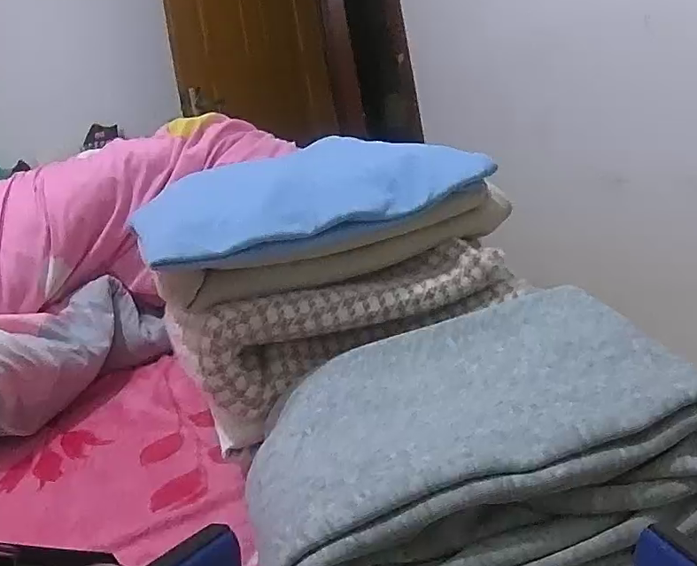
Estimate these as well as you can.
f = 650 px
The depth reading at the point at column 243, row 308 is 416 mm.
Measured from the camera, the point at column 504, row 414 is 295 mm away.
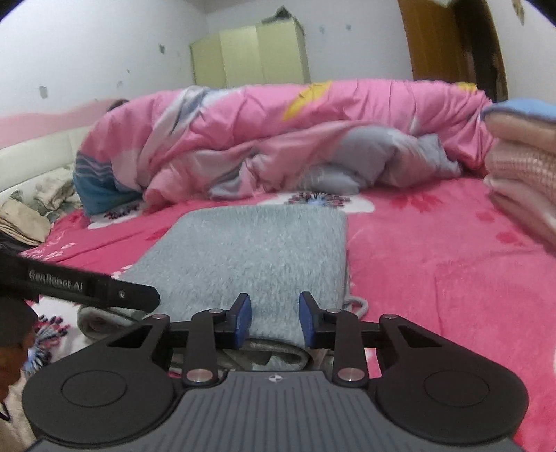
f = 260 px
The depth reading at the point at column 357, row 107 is 590 mm.
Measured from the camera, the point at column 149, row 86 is 1646 mm away.
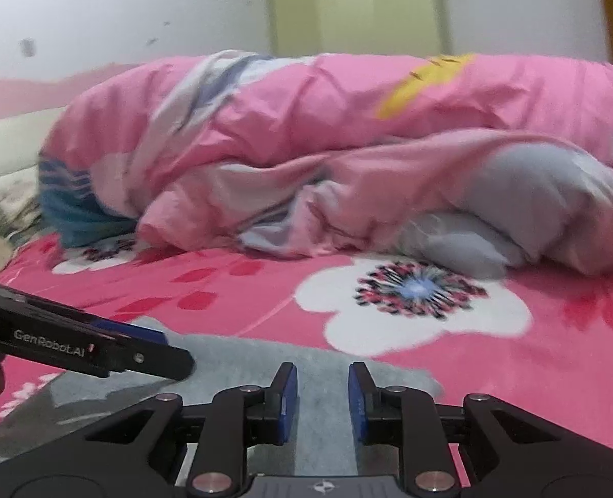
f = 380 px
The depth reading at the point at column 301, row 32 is 2169 mm.
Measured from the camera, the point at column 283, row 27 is 2224 mm away.
